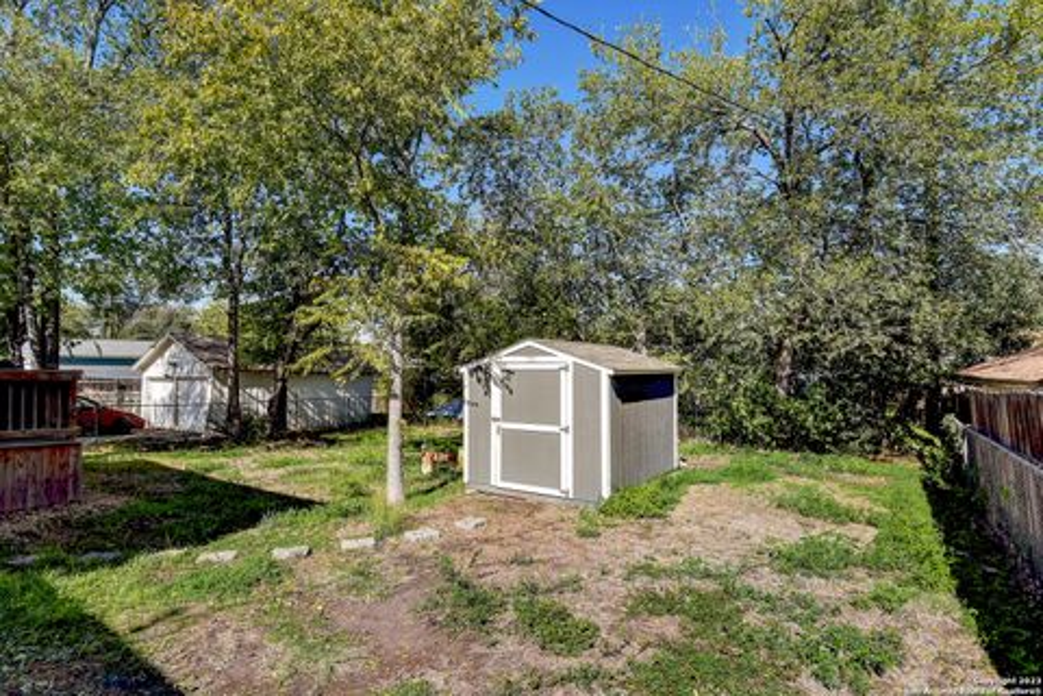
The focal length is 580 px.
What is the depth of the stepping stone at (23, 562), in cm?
545.7
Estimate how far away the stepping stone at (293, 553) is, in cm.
566.4
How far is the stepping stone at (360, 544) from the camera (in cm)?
595.7
